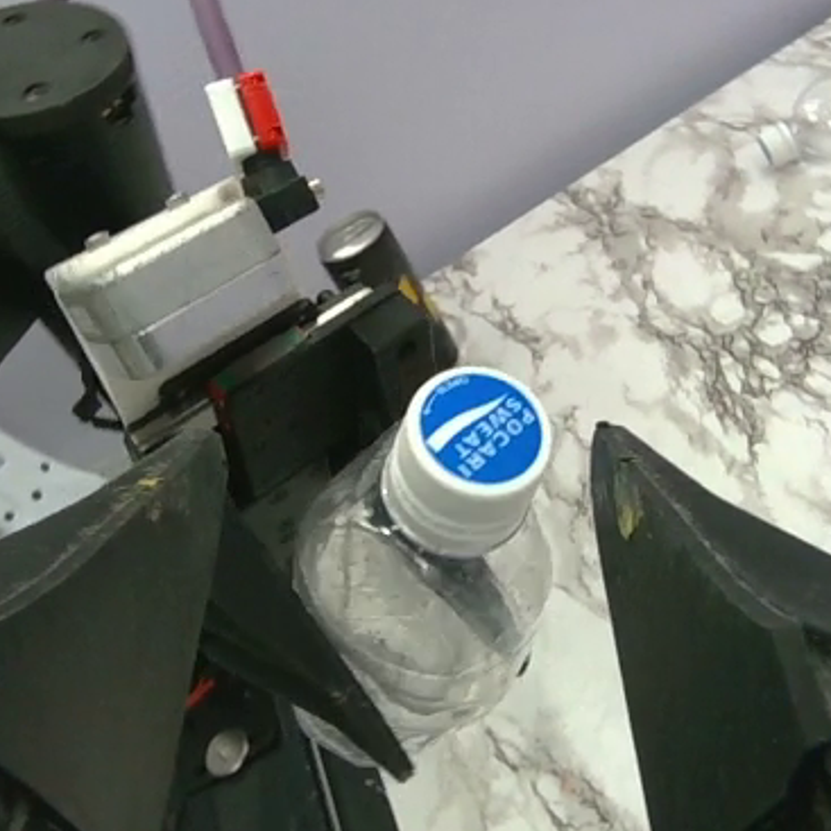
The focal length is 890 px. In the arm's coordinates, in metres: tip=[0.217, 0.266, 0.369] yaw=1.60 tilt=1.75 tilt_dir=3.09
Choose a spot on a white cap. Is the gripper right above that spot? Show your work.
White cap: pixel (467, 463)
Where the gripper would land: below the picture
Offset right in the picture ≈ 0.003 m
Offset up in the picture ≈ 0.013 m
Picture right, in the arm's axes = (cos(yaw), sin(yaw)) = (cos(1.60), sin(1.60)) = (-0.029, 1.000)
Picture up, in the arm's axes = (-sin(yaw), cos(yaw)) = (-1.000, -0.029)
Move = offset right * picture right + offset up * picture up = 0.003 * (-0.029, 1.000) + 0.013 * (-1.000, -0.029) = (-0.013, 0.003) m
Target = tip + move = (0.217, 0.266) + (-0.013, 0.003) = (0.204, 0.269) m
Distance to move = sqrt((-0.013)^2 + 0.003^2) = 0.013 m
Lined up (within 0.02 m)? 0.013 < 0.02, so yes
